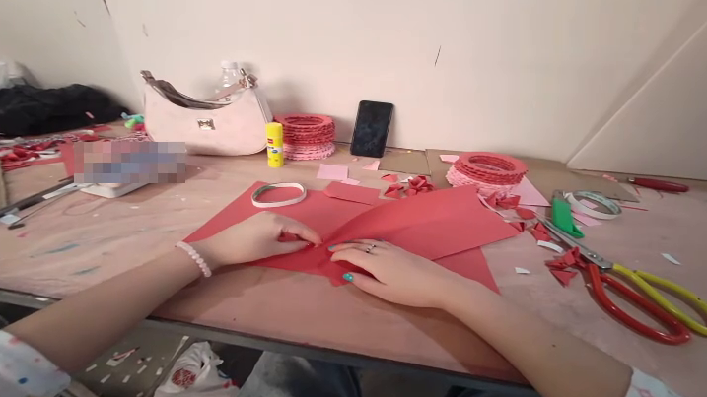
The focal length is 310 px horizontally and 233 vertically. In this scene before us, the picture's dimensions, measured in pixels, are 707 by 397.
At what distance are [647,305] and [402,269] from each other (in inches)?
11.64

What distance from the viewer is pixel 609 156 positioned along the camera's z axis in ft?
2.314

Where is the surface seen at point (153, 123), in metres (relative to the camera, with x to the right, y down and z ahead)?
(-0.385, -0.194, 0.584)

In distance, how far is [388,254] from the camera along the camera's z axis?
0.350 m

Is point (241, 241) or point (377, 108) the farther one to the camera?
point (377, 108)

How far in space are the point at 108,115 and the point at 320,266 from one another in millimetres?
818

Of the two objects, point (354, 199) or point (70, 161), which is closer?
point (354, 199)

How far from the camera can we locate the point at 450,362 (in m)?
0.286

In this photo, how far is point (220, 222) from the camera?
43.3 centimetres

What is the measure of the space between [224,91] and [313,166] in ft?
0.902

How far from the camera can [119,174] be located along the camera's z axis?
0.512 m

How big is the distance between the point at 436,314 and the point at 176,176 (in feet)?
1.714

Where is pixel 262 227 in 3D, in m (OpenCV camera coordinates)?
(-0.097, 0.040, 0.338)

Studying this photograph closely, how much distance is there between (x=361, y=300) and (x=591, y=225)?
0.435 meters

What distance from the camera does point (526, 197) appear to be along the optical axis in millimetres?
572

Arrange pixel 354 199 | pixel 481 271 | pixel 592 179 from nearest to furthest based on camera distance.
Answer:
pixel 481 271 → pixel 354 199 → pixel 592 179

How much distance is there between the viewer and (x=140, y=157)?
533 millimetres

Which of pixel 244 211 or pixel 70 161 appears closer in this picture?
pixel 244 211

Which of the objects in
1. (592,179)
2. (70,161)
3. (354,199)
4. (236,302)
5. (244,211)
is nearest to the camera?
(236,302)

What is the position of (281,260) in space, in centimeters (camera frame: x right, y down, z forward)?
(-8.5, 9.6, 37.9)

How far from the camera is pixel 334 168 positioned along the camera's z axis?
62.7cm

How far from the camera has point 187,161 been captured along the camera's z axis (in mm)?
603

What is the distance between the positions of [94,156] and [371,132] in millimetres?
563
